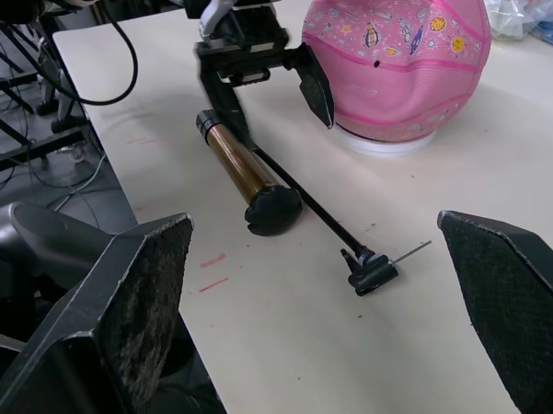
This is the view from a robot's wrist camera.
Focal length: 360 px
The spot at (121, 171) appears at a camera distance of 0.365 m.
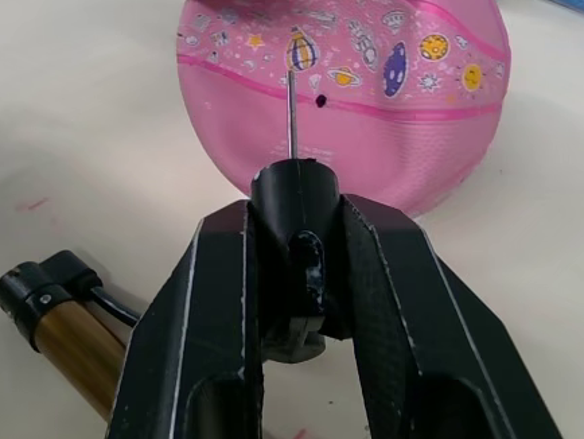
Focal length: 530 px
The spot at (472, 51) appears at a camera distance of 0.221 m.
